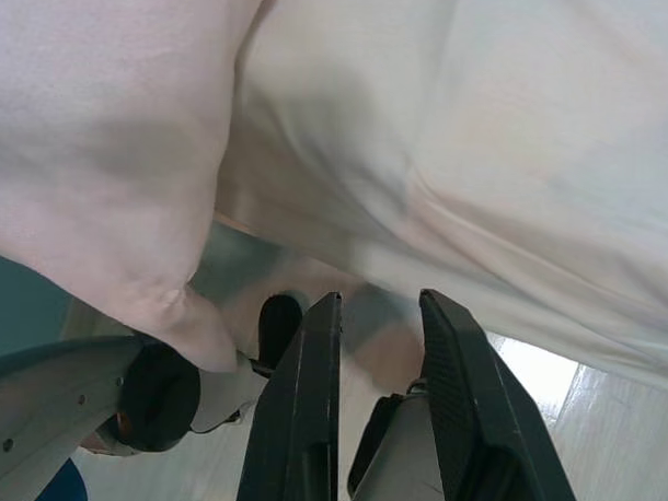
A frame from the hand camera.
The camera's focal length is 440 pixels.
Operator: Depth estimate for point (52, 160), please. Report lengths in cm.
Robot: 11.4 cm.
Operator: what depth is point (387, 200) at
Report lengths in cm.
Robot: 18.5 cm.
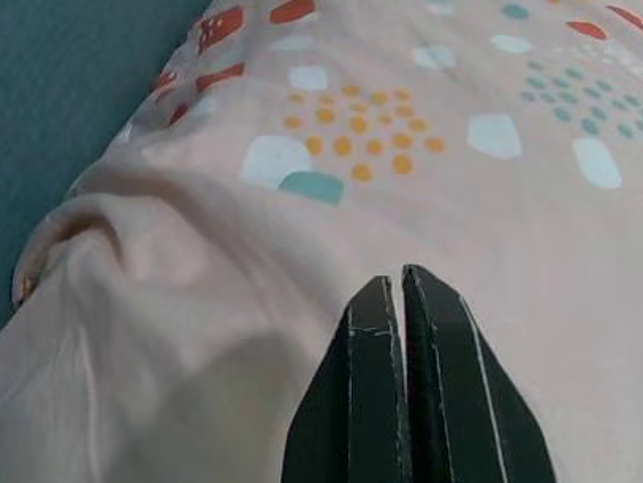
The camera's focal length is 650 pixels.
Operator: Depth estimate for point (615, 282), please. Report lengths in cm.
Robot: 19.4 cm.
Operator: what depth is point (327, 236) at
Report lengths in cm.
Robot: 18.9 cm.
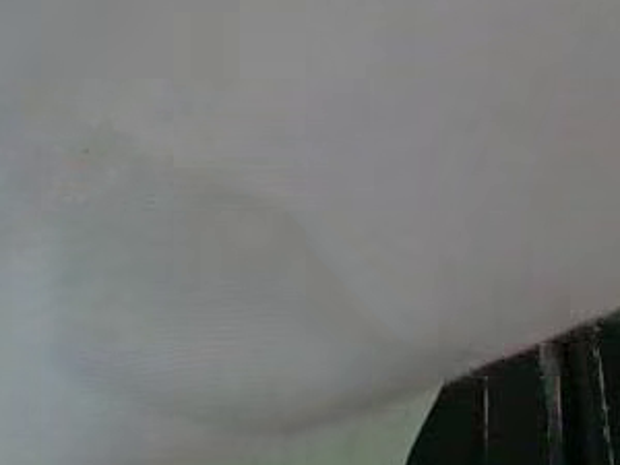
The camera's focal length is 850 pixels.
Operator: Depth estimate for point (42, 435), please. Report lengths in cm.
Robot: 9.6 cm.
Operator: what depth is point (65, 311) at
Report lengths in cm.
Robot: 9.6 cm.
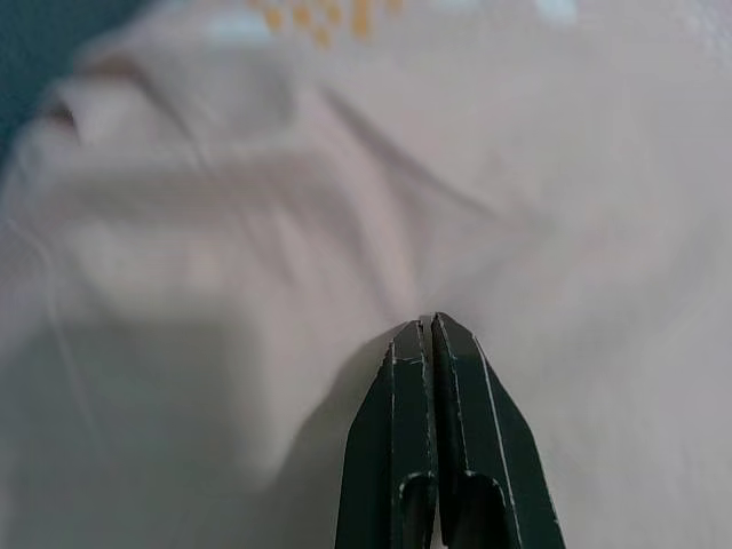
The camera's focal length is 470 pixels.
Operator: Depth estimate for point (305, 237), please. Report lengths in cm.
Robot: 10.5 cm.
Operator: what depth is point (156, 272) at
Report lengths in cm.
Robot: 9.8 cm.
